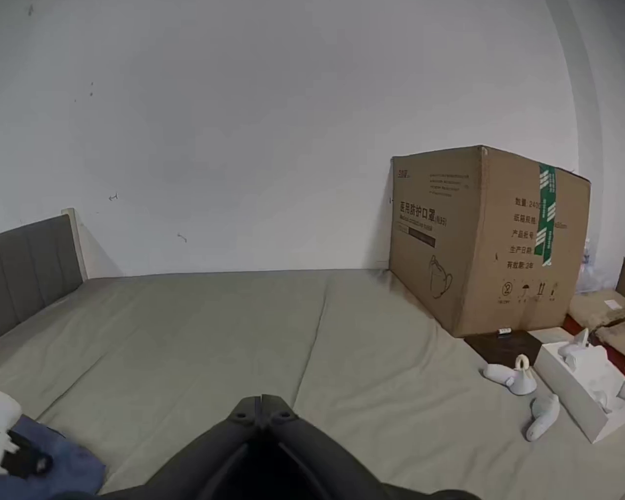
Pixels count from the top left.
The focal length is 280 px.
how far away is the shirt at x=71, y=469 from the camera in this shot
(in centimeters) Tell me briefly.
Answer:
About 20.8 cm.
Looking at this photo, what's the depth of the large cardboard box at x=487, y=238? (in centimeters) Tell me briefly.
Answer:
About 63.4 cm.
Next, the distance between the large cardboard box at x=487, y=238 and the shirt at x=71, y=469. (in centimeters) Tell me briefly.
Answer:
96.4 cm or so.
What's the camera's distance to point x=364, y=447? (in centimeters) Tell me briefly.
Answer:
About 36.1 cm from the camera.
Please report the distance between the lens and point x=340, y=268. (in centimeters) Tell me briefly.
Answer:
The camera is 126.4 cm from point x=340, y=268.
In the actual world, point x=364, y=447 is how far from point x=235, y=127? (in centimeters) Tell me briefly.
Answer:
About 115.1 cm.
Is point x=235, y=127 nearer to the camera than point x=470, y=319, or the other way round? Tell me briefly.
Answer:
Point x=470, y=319 is closer.
